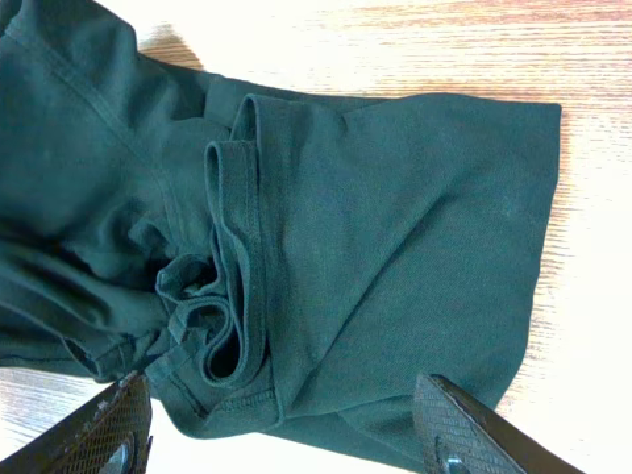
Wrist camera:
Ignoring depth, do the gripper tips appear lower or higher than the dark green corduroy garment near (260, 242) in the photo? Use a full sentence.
The gripper tips are lower in the photo.
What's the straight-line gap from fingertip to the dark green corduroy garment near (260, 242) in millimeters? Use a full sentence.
The straight-line distance between the gripper tips and the dark green corduroy garment near (260, 242) is 119 mm.
